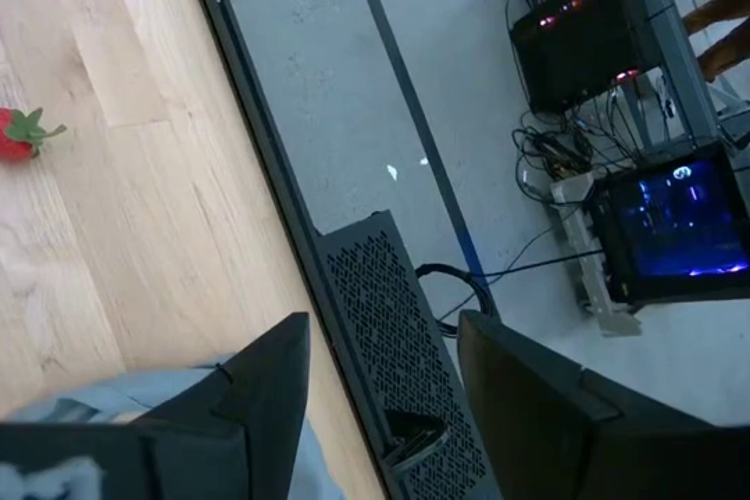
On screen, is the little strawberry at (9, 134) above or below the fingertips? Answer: above
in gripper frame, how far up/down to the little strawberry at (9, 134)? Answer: 2.7 centimeters up
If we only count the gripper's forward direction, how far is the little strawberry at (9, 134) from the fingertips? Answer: about 20.0 centimeters
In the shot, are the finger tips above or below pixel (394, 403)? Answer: above
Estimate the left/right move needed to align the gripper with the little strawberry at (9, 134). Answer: 22.3 centimeters left
